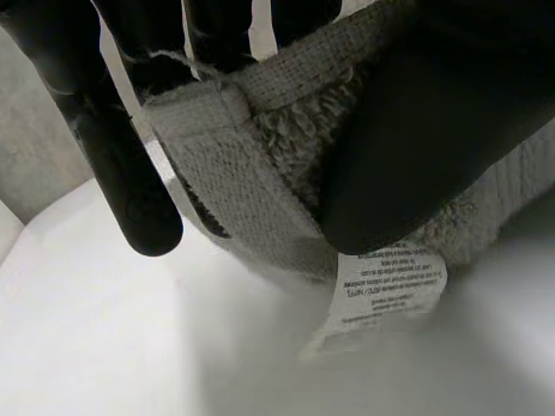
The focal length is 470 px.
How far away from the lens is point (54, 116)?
62.4cm

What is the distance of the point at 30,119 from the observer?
0.618 metres

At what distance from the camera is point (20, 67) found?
1.957ft

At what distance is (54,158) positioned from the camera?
2.103 feet

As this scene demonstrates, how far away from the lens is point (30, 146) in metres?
0.630

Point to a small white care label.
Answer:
[382,290]

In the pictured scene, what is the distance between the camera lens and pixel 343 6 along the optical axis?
0.667 meters
